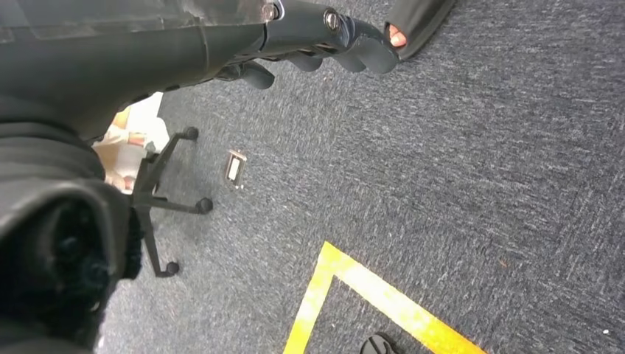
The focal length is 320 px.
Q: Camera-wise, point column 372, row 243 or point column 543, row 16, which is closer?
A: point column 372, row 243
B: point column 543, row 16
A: B
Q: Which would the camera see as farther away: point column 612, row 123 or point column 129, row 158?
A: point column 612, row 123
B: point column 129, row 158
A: B
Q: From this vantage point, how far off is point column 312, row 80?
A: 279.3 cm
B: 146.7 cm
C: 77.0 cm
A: C
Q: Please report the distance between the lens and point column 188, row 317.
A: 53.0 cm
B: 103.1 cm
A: B
